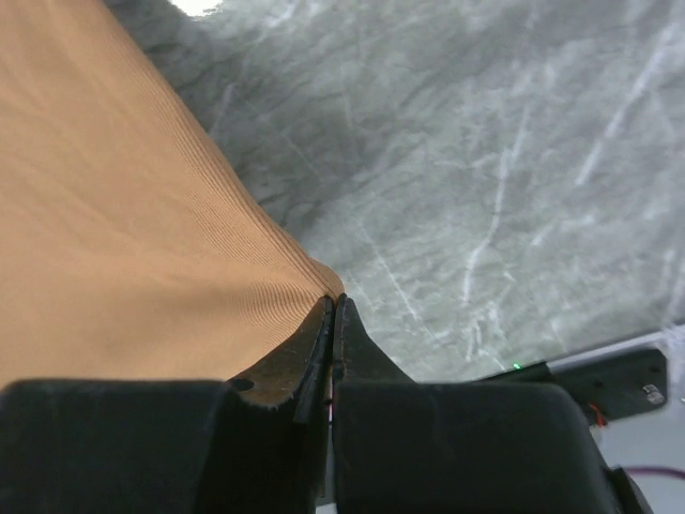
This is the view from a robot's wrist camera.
**Given 46 cm, is the point at x=214, y=47 nearer the camera than that?**
Yes

**From this vantage point, how far off is the point at x=217, y=124? Measure in centimeters. No need to be exact. Leave out the unit.**
22

**what depth is the point at x=566, y=315 at
Measure in centimeters. No need to be exact. Leave out the unit.**
29

**Compare the point at x=370, y=345 with the point at x=632, y=185: which one is closer to the camera?**
point at x=370, y=345

**Find the depth of the point at x=523, y=129. Measure in centimeters. No need to be exact. Leave out the unit.**
22

**How much distance separates the camera from the point at x=419, y=120? Measure in centimeters. No need to be exact. Leave out the unit.**
22

**So how far is the point at x=419, y=120 from the point at x=217, y=124? Measure in centimeters. No need to be exact. Leave out the unit.**
11

